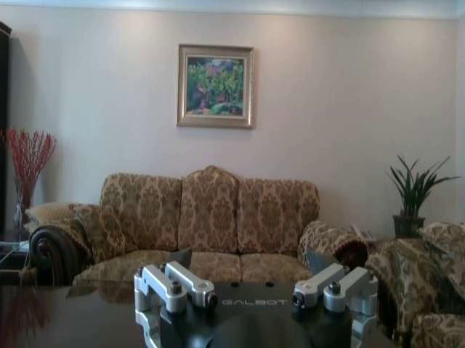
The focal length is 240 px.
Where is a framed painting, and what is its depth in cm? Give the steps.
Location: (215, 83)
Endpoints: (178, 85), (253, 87)
Apparent span = √((253 - 178)² + (87 - 85)²) = 75 px
Physical span ≈ 78.6 cm
Depth = focal length × physical span / apparent span = 240 × 78.6 / 75 = 251.5 cm
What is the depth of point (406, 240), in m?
1.371
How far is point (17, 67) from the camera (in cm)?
249.8
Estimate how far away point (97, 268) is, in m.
1.566
